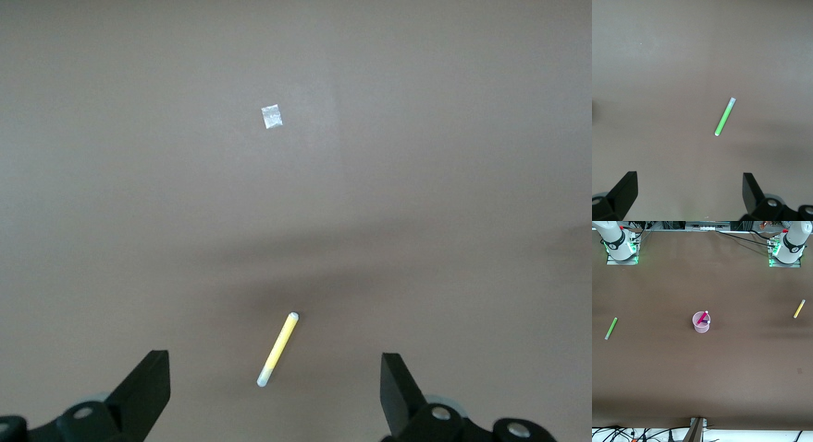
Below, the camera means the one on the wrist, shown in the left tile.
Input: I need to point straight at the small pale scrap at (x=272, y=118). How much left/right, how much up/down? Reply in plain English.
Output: About 1.1 inches left and 7.2 inches up.
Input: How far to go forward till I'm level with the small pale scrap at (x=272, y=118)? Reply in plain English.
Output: 14.2 inches forward.
